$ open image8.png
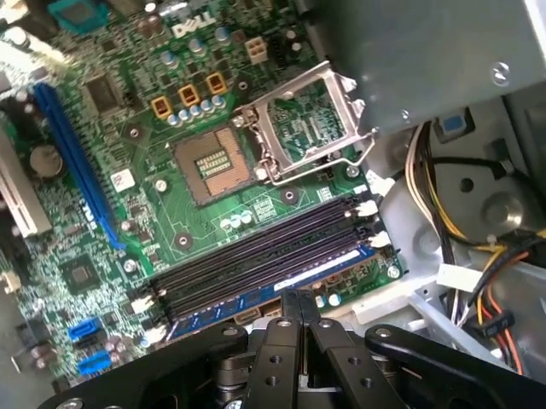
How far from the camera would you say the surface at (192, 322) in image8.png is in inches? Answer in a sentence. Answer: The surface at (192, 322) in image8.png sits about 8 inches away.
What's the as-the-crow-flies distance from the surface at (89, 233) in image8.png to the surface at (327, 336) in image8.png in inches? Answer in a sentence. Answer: My estimate is 7 inches.
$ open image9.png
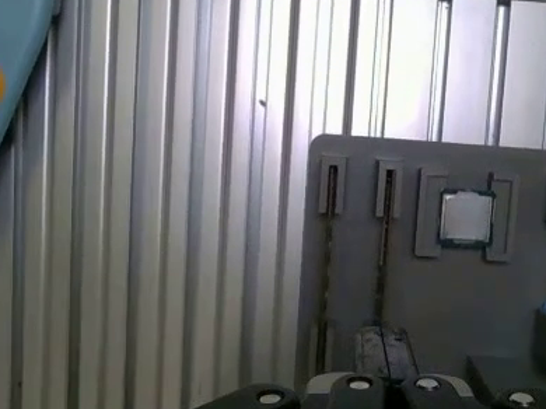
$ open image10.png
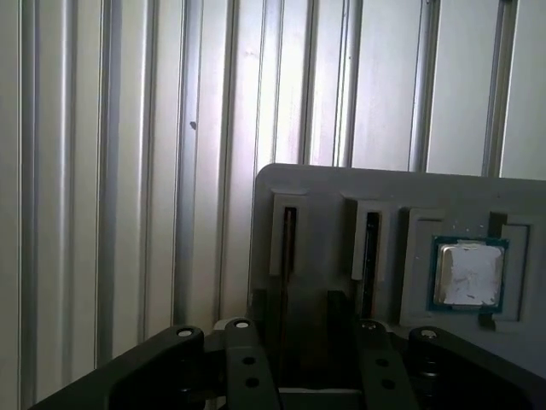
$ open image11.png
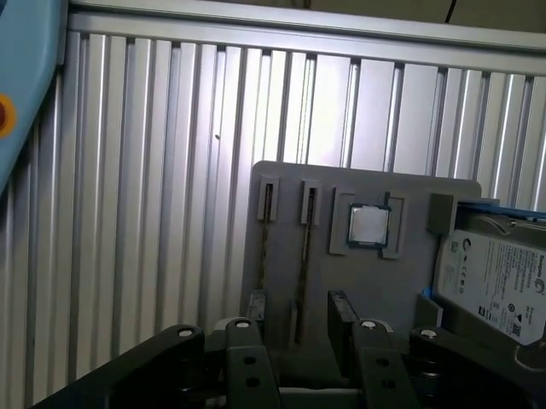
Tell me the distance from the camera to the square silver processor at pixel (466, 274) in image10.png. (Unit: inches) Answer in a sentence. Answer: I'd say 6 inches.
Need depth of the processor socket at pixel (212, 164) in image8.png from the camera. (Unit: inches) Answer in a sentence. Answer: Its depth is about 8 inches.
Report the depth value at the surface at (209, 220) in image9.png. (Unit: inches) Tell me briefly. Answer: Roughly 15 inches.
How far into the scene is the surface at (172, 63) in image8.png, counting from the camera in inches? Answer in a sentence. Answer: The depth is 8 inches.
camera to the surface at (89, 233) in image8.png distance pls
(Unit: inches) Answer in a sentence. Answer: The depth is 9 inches.
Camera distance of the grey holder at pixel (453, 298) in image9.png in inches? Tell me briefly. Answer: Roughly 14 inches.
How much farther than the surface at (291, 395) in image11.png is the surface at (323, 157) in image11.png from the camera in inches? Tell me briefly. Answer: Just about 9 inches.
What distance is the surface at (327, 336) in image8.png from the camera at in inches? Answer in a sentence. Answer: I'd estimate 4 inches.
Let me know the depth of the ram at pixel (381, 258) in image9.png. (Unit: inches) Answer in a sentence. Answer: Its depth is about 14 inches.
